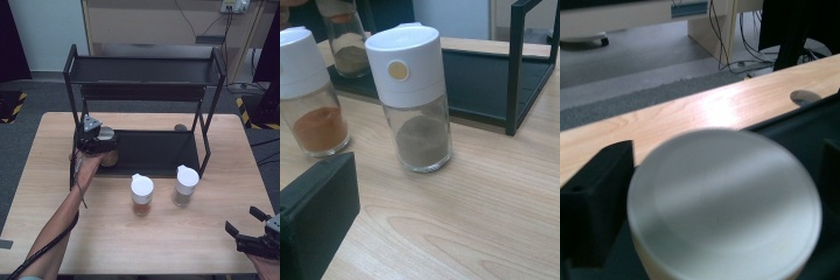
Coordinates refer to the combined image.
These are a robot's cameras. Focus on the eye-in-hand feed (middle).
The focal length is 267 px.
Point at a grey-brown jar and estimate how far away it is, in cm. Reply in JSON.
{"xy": [413, 97], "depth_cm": 21.6}
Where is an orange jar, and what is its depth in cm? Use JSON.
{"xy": [306, 97], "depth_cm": 26.0}
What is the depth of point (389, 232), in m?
0.224
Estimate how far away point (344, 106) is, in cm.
41.1
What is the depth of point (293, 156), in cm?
32.0
